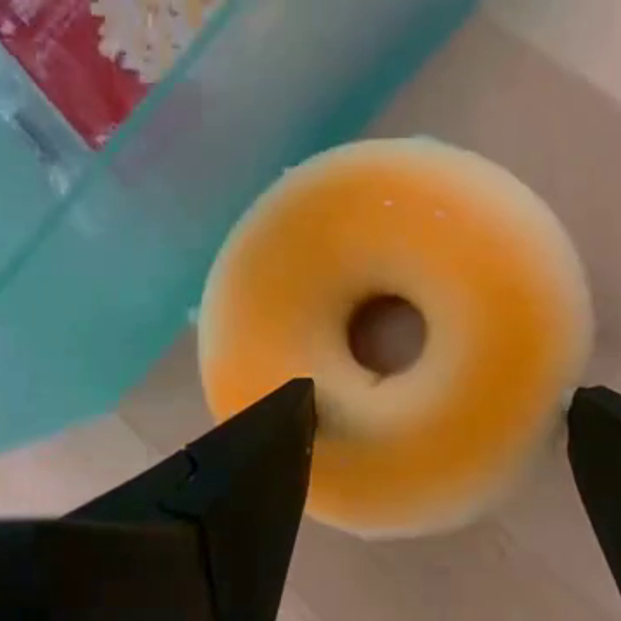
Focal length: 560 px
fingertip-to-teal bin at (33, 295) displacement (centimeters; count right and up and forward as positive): [-7, 2, -1]
